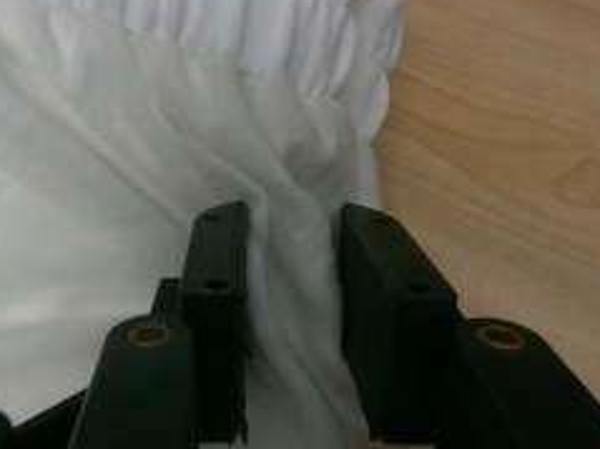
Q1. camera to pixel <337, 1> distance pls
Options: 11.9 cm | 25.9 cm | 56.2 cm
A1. 11.9 cm

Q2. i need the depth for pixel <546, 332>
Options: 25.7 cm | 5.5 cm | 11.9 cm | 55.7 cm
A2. 11.9 cm

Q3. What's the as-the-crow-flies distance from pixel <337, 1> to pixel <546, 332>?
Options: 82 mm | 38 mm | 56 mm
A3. 82 mm

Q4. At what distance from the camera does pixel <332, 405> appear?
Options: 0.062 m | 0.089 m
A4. 0.089 m

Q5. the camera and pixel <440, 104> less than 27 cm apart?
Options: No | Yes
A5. Yes

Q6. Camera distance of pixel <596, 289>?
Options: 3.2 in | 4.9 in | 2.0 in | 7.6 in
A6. 4.9 in

